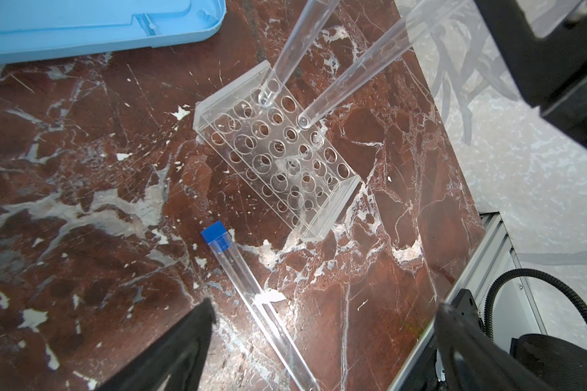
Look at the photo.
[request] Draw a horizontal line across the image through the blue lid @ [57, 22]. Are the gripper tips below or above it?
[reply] Below.
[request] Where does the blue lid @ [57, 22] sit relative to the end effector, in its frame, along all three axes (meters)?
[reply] left by 0.169 / up by 0.112 / forward by 0.117
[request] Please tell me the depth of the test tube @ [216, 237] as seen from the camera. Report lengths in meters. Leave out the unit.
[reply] 0.168
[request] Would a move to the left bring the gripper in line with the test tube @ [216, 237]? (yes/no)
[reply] Yes.
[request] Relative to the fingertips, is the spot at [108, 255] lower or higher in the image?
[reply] Higher.
